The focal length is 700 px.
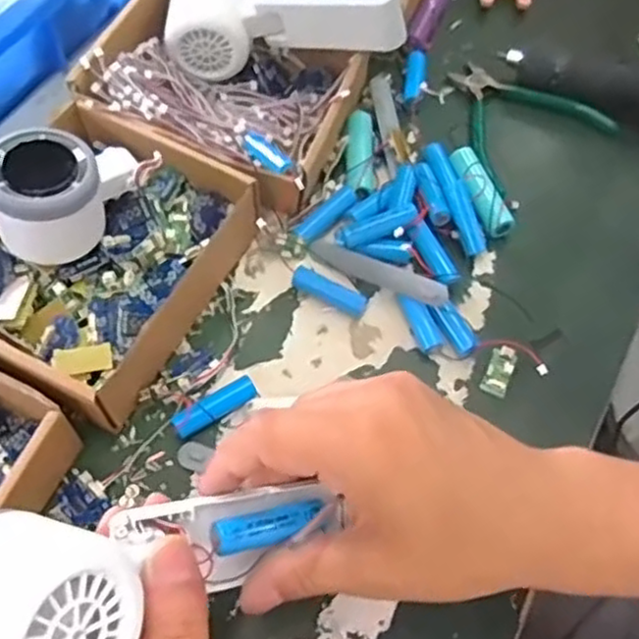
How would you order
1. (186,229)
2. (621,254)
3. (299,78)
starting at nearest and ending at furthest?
(186,229), (621,254), (299,78)

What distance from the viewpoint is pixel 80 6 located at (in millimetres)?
509

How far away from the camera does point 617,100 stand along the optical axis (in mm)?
500

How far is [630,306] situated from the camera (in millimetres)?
444

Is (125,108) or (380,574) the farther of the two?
(125,108)

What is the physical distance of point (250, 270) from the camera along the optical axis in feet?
1.475

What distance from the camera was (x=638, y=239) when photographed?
0.470m

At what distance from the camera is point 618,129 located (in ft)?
1.639

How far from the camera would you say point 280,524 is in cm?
28.9

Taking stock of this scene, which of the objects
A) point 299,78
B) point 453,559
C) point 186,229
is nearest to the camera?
point 453,559

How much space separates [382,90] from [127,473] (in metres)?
0.320

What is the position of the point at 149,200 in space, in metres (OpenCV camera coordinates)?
(-0.104, -0.073, 0.426)

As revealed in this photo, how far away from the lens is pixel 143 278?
0.404 meters

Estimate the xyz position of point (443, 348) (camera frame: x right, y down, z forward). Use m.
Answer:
(0.075, 0.018, 0.425)

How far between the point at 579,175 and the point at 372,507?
1.127 ft

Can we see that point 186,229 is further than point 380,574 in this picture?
Yes

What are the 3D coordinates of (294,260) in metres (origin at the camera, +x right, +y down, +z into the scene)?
(-0.016, -0.038, 0.449)

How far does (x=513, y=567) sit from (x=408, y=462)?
0.057 m

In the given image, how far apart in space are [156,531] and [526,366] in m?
0.245

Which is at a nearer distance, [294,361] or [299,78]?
[294,361]

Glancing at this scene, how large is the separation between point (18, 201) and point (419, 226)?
0.239 meters

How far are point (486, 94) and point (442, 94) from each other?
1.29 inches

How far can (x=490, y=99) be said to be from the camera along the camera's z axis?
0.525 m
